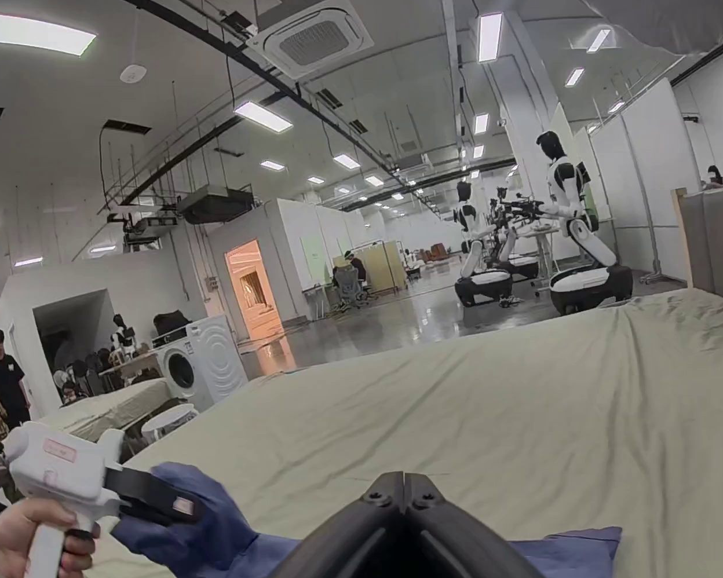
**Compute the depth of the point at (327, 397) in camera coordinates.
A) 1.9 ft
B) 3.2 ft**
B) 3.2 ft

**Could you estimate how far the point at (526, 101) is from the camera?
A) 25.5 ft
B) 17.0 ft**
B) 17.0 ft

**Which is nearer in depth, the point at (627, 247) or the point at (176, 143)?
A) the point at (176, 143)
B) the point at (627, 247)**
B) the point at (627, 247)

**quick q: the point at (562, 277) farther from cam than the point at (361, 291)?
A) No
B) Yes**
A) No

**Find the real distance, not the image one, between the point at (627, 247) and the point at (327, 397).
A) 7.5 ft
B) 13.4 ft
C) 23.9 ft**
B) 13.4 ft

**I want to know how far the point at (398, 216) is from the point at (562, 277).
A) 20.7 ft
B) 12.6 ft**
A) 20.7 ft

